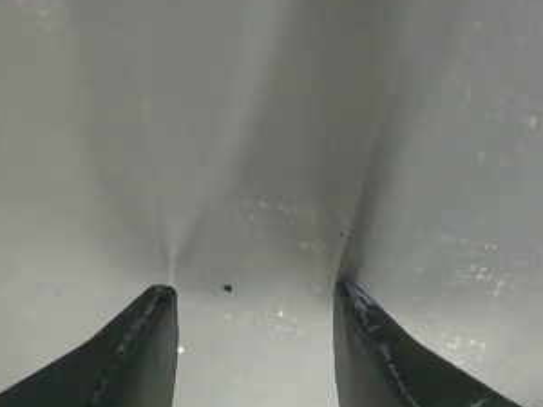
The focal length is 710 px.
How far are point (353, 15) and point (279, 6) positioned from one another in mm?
12

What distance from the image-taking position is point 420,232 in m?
0.14

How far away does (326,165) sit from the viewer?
0.13 metres

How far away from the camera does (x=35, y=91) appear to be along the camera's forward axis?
0.416ft

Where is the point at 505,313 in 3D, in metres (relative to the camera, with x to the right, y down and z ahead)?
(0.048, 0.023, 0.148)

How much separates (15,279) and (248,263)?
5.7cm

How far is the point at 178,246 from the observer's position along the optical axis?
0.484 ft

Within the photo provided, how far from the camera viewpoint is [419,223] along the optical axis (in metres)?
0.14

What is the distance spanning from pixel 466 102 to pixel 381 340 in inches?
1.64

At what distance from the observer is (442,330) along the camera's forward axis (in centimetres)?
15.3

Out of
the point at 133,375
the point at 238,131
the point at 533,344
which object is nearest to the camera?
the point at 133,375

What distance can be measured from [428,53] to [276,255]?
54 millimetres

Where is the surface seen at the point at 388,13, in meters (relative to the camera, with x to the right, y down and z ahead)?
(0.018, -0.029, 0.109)

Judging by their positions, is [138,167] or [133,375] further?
[138,167]

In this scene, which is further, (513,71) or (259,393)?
(259,393)

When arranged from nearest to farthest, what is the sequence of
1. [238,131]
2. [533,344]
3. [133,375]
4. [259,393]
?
1. [133,375]
2. [238,131]
3. [533,344]
4. [259,393]

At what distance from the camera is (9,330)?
175 millimetres

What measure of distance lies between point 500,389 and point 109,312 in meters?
0.09

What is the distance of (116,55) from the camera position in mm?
120

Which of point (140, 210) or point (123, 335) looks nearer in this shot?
point (123, 335)

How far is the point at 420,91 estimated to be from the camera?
117mm

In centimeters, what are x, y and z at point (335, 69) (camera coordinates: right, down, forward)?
(1.0, -2.2, 11.6)

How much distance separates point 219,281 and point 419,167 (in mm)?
51
